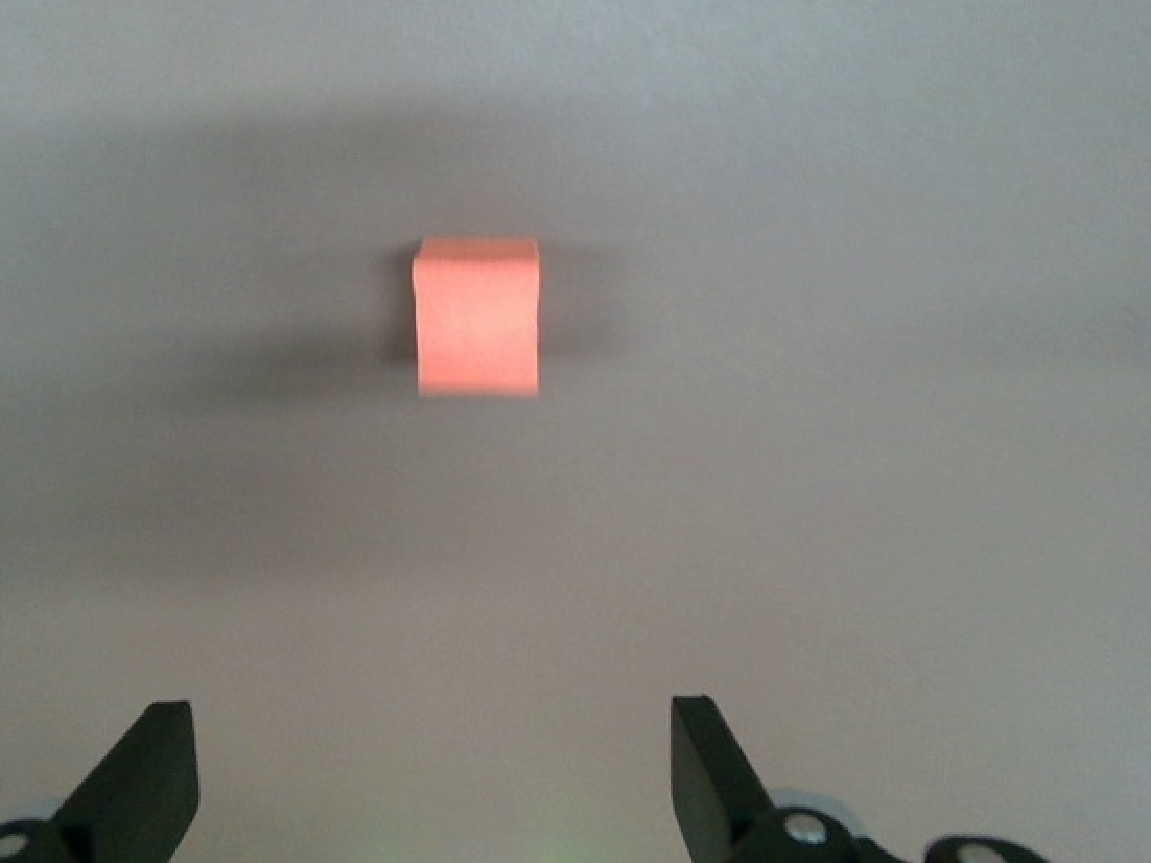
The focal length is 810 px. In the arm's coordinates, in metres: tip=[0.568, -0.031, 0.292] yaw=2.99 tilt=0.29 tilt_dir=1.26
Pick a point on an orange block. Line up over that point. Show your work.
Orange block: pixel (475, 287)
Spot straight below the gripper: (483, 342)
Offset right in the image ~ -0.003 m
Offset up in the image ~ 0.026 m
Image right, in the arm's axes = (cos(yaw), sin(yaw)) = (cos(2.99), sin(2.99)) = (-0.989, 0.151)
Image up, in the arm's axes = (-sin(yaw), cos(yaw)) = (-0.151, -0.989)
Move = offset right * image right + offset up * image up = -0.003 * (-0.989, 0.151) + 0.026 * (-0.151, -0.989) = (-0.001, -0.026) m
Goal = tip + move = (0.568, -0.031) + (-0.001, -0.026) = (0.567, -0.057) m
Distance to move = sqrt((-0.001)**2 + (-0.026)**2) = 0.026 m
Lined up to begin with (within 0.02 m)? 0.026 >= 0.02, so no
